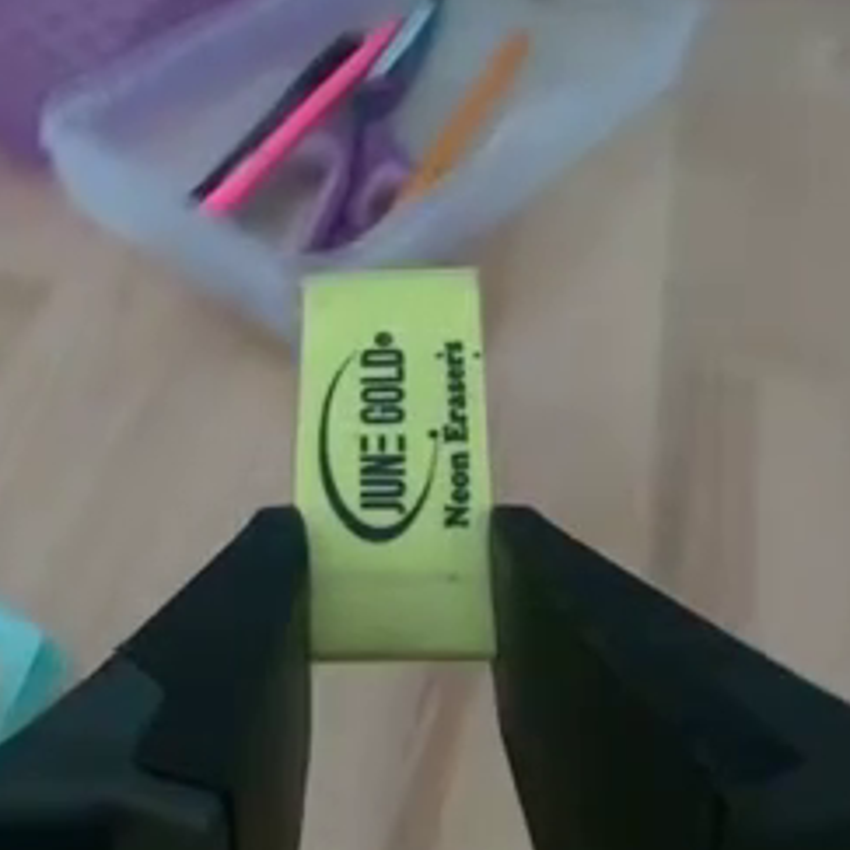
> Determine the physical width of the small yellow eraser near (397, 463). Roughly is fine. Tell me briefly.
The breadth of the small yellow eraser near (397, 463) is about 2 cm.
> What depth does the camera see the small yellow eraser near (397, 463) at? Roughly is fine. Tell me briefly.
The range from the camera to the small yellow eraser near (397, 463) is 11 cm.
